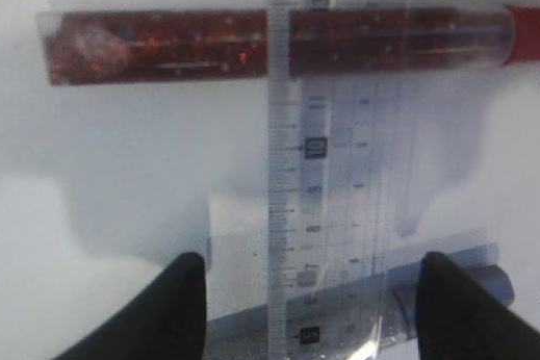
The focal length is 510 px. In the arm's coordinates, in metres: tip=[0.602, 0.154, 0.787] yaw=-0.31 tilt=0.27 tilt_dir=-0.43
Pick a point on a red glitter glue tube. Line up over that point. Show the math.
Red glitter glue tube: at (93, 46)
Going straight down, the gripper lands at: (296, 252)
Offset right in the image ≈ -0.041 m
Offset up in the image ≈ 0.056 m
Image right, in the arm's axes = (cos(yaw), sin(yaw)) = (cos(-0.31), sin(-0.31)) = (0.952, -0.305)
Image up, in the arm's axes = (-sin(yaw), cos(yaw)) = (0.305, 0.952)
Move = offset right * image right + offset up * image up = -0.041 * (0.952, -0.305) + 0.056 * (0.305, 0.952) = (-0.022, 0.066) m
Target = tip + move = (0.602, 0.154) + (-0.022, 0.066) = (0.580, 0.220) m
Length of the move = sqrt((-0.022)^2 + 0.066^2) = 0.070 m
Lined up already (within 0.02 m)? 0.070 >= 0.02, so no
